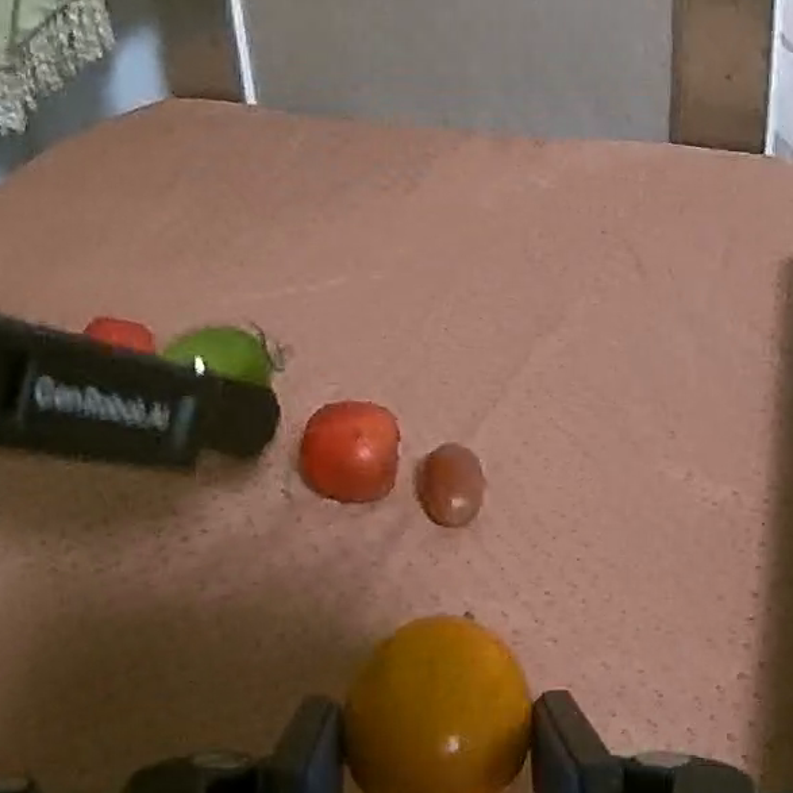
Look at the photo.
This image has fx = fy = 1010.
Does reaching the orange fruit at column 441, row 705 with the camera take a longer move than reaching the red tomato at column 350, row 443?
no
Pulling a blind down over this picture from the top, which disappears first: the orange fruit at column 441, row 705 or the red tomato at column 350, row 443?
the red tomato
